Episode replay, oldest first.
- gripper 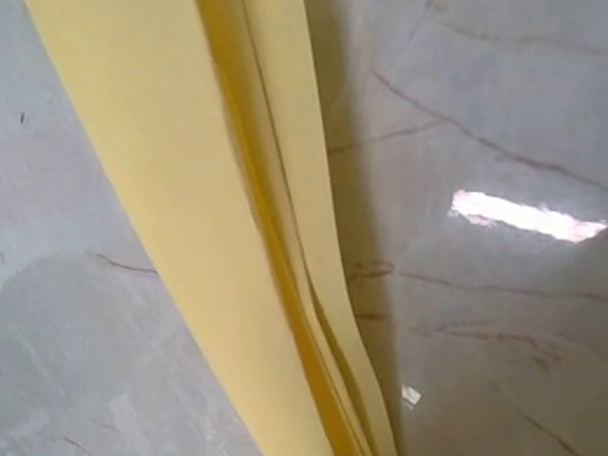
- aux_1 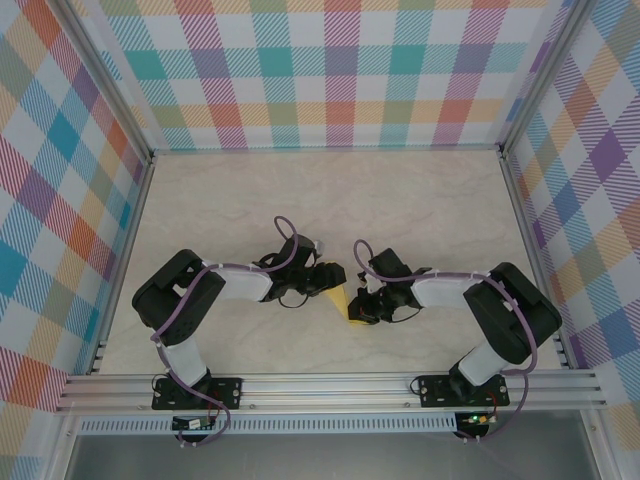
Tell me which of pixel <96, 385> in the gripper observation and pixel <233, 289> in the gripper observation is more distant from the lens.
Looks like pixel <96, 385> in the gripper observation.
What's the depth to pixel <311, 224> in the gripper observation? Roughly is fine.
3 in.
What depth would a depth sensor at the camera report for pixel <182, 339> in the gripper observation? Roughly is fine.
I'd say 4 in.
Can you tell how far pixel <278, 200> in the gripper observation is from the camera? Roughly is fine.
Looks like 3 in.
